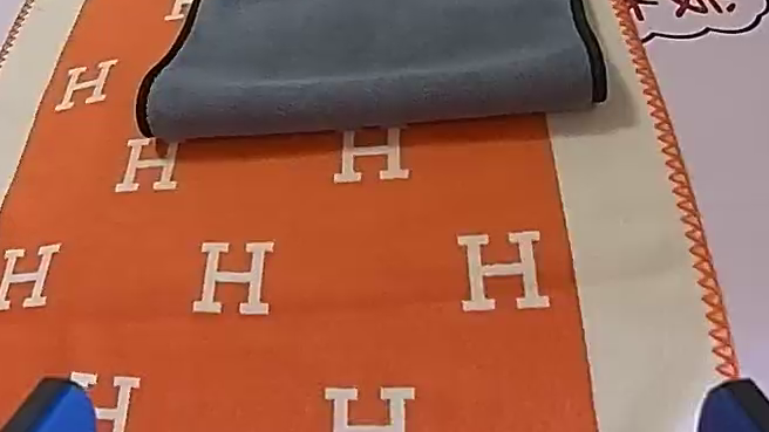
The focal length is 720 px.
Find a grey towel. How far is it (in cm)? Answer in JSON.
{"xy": [468, 26], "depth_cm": 47.0}
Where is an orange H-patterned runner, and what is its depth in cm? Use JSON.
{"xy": [332, 349], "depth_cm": 35.7}
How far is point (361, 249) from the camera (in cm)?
39.2
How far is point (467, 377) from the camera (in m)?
0.337
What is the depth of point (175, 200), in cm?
43.4
